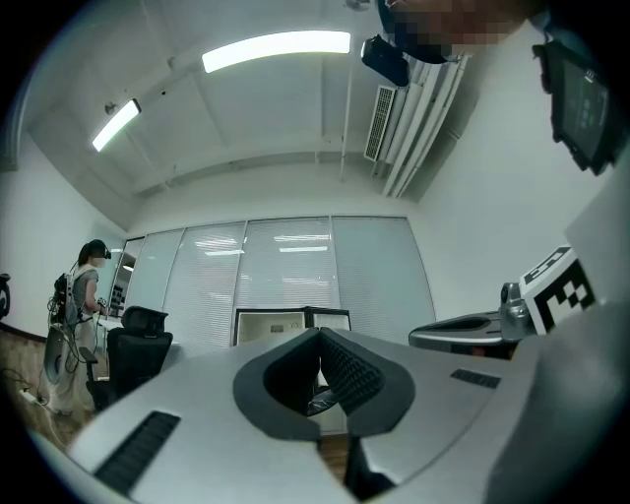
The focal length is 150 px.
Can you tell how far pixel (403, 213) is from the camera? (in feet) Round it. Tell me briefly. About 6 ft.
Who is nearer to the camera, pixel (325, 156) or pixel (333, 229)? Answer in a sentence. Pixel (333, 229) sits closer.
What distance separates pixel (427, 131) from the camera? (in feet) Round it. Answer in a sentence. It's 4 ft away.
